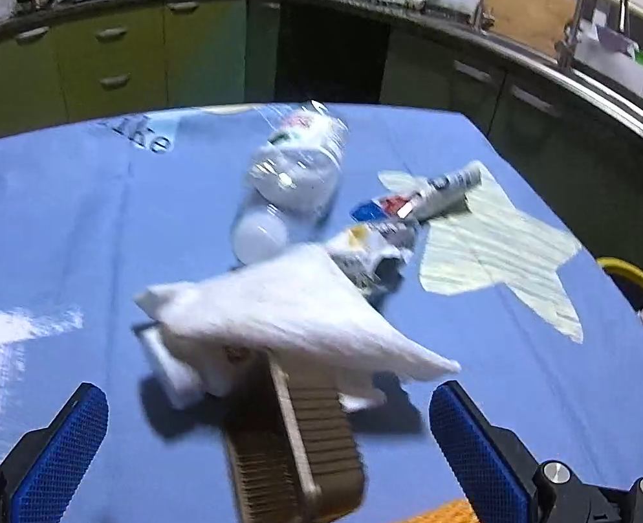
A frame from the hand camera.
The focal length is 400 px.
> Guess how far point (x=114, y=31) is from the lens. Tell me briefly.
Relative to the camera, point (x=114, y=31) sits at a depth of 127.2 centimetres.
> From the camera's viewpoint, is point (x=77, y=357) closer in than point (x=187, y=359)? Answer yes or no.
No
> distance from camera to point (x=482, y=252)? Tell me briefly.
From where the picture was taken, point (x=482, y=252) is about 30.9 centimetres away.
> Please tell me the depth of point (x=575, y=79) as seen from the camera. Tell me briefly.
Looking through the camera, point (x=575, y=79) is about 87.6 centimetres away.
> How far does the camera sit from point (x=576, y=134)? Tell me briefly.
Point (x=576, y=134) is at a depth of 73.5 centimetres.
